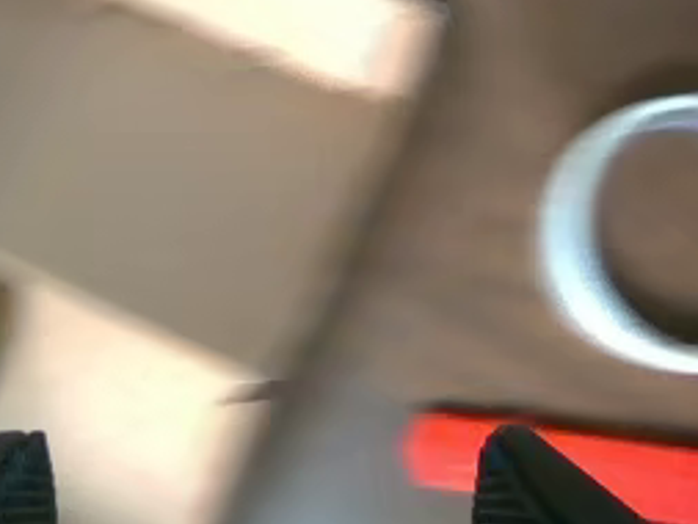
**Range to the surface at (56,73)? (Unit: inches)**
About 11 in.

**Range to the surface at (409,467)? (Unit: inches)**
About 13 in.

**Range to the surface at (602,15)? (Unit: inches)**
About 13 in.

